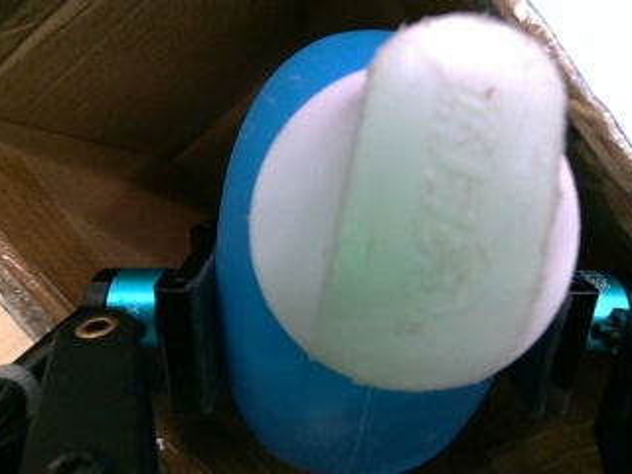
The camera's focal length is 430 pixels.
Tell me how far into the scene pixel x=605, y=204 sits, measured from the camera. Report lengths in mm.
Looks like 70mm.

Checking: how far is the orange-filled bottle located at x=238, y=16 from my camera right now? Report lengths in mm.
I can't see the orange-filled bottle here.

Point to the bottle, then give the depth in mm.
x=295, y=394, 80mm

